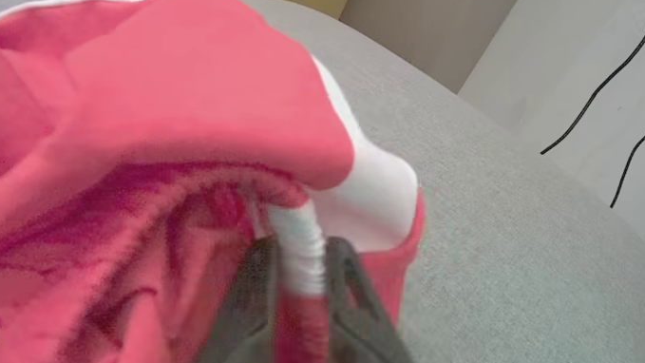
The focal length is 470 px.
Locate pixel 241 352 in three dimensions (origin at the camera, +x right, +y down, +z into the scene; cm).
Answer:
(-1.3, 2.7, 7.0)

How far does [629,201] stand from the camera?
34.87 inches

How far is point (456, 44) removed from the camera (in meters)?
0.811

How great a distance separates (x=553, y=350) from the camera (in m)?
0.248

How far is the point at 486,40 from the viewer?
929 mm

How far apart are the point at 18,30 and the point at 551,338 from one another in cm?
28.1

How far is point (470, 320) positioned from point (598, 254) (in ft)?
0.619

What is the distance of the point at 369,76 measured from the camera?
44.3 centimetres

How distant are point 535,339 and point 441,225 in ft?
0.265

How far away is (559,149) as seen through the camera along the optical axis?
93.4 centimetres

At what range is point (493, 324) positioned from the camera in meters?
0.239

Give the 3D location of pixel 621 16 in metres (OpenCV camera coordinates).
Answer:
(0.519, -0.286, 0.840)

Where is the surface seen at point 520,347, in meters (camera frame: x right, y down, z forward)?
(0.101, 0.085, 0.236)

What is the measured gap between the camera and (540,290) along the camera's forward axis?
0.941 feet

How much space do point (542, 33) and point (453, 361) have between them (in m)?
0.866

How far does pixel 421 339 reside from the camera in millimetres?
201
